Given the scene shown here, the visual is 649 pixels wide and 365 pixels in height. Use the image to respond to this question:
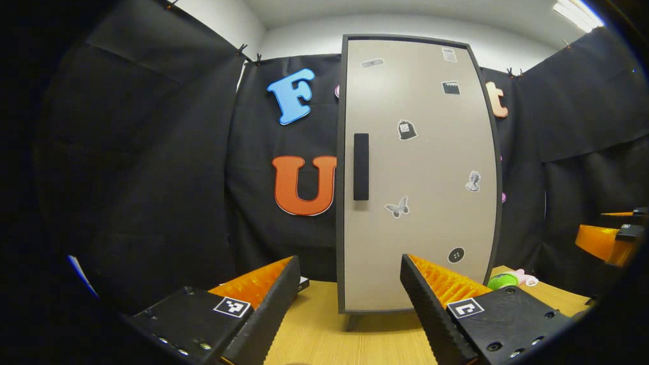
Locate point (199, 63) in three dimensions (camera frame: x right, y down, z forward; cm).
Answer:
(-66.1, -63.4, 71.6)

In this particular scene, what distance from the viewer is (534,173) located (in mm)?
640

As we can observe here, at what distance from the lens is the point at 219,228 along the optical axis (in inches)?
33.41

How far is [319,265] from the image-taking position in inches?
33.08

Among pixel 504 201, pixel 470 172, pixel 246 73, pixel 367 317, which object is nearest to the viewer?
pixel 470 172

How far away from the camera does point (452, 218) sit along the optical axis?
1.234 feet

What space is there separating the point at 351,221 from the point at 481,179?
31.1 centimetres

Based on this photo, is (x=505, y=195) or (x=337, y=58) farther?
(x=337, y=58)

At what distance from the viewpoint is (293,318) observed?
53.2 centimetres

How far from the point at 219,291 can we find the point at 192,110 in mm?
970

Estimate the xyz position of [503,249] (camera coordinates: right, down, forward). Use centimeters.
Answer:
(90.2, 43.2, 71.4)

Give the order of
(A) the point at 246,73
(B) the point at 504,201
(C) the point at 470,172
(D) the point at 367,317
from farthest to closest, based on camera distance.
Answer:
1. (A) the point at 246,73
2. (B) the point at 504,201
3. (D) the point at 367,317
4. (C) the point at 470,172

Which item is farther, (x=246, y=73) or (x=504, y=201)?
(x=246, y=73)

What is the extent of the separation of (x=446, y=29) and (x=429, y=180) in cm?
157.1

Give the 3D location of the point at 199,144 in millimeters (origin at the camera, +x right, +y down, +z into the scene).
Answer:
(-577, -178, 798)

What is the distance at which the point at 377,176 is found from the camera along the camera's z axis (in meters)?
0.407

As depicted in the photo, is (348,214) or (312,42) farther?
(312,42)

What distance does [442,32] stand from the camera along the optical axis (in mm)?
950

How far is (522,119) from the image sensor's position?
0.672 meters

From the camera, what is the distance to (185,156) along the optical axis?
74.4cm

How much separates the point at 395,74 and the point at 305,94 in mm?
683

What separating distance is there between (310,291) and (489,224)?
27.82 inches

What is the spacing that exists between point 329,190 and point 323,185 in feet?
0.109
